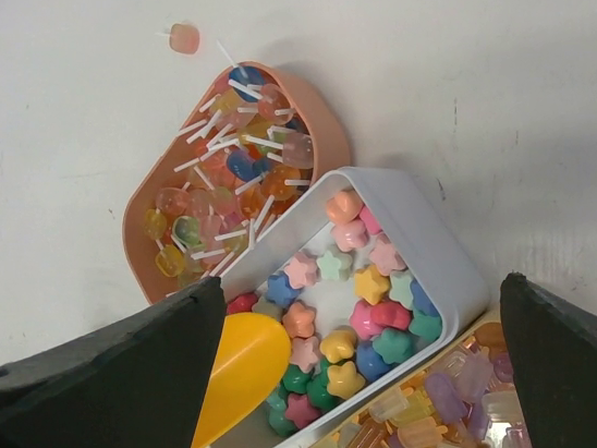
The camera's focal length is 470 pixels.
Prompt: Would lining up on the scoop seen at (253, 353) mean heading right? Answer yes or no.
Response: no

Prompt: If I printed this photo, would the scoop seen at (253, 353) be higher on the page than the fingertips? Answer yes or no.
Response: no

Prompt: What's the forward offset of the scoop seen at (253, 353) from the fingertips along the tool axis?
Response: 3.4 centimetres

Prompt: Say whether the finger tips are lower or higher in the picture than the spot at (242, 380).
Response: higher

